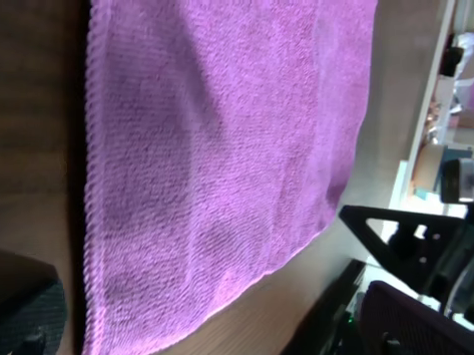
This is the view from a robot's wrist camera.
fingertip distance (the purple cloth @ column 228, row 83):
0.086 metres.
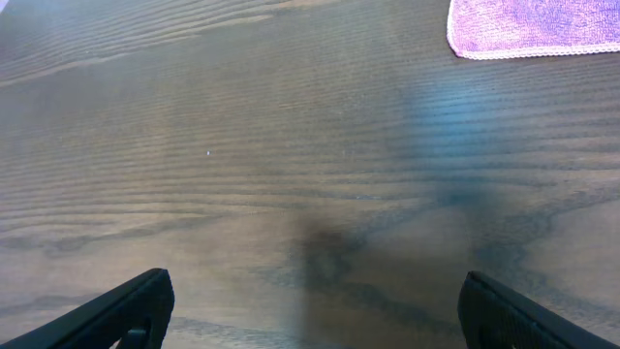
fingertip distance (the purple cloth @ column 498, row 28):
0.205 metres.
